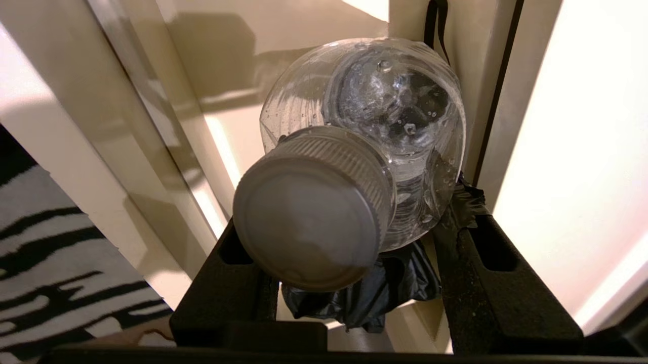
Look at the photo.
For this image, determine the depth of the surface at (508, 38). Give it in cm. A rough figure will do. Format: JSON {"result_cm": 14}
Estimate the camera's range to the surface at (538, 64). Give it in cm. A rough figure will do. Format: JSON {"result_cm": 12}
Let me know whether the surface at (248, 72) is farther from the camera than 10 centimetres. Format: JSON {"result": true}
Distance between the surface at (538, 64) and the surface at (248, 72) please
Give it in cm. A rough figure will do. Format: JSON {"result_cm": 16}
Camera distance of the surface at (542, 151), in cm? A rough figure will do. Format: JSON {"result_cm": 15}
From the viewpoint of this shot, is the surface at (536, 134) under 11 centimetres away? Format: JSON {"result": false}
